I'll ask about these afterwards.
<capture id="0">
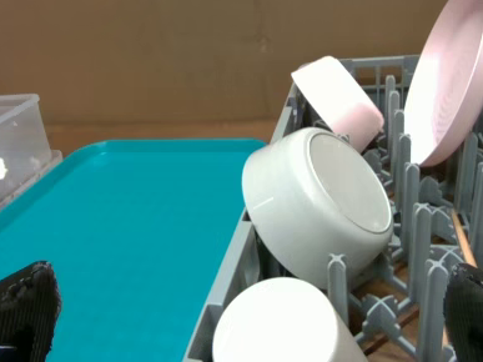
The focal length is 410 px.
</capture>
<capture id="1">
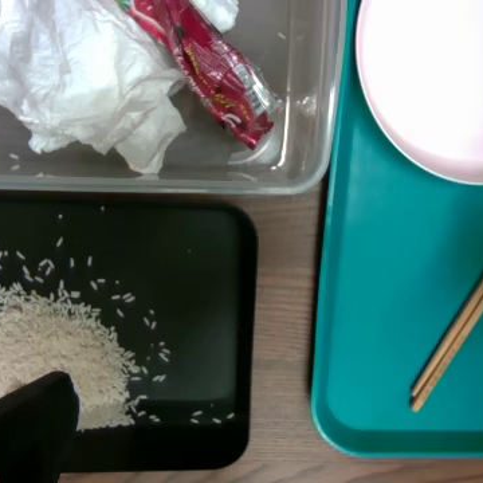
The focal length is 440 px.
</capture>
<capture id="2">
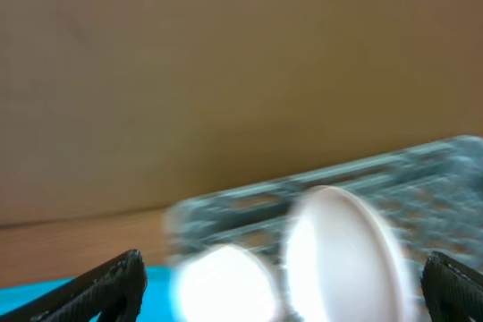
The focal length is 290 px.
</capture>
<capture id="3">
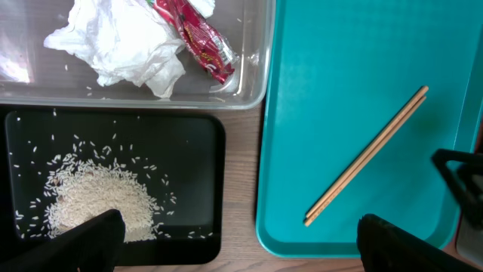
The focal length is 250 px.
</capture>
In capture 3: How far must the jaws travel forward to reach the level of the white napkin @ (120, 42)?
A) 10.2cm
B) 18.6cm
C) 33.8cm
B
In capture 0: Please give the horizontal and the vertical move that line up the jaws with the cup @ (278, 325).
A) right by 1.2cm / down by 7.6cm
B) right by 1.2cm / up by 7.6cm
A
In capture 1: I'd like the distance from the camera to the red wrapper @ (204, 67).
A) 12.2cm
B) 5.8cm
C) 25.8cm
C
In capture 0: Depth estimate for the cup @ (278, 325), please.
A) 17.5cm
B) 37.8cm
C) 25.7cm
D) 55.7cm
A
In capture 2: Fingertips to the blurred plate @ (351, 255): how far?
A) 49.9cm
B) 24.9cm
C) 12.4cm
B
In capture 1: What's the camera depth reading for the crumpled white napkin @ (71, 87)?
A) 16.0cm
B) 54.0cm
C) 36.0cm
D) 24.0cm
D
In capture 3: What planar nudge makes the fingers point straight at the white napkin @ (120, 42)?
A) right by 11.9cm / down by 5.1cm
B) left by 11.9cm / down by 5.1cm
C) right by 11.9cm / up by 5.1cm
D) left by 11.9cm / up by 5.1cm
D
